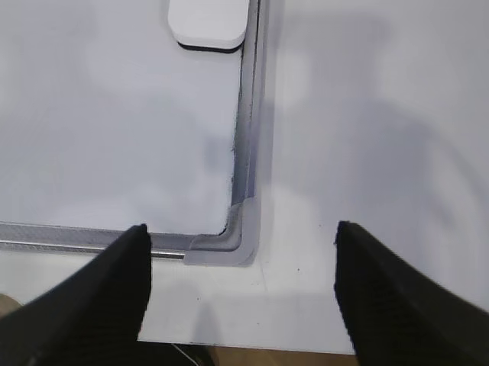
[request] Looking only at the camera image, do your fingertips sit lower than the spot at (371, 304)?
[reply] no
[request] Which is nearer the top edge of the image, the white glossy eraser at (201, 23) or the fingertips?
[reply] the white glossy eraser at (201, 23)
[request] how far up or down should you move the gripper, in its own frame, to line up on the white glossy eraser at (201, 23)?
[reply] 2.2 inches up
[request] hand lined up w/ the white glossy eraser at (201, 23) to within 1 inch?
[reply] no
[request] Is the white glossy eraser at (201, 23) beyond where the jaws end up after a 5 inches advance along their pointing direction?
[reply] yes
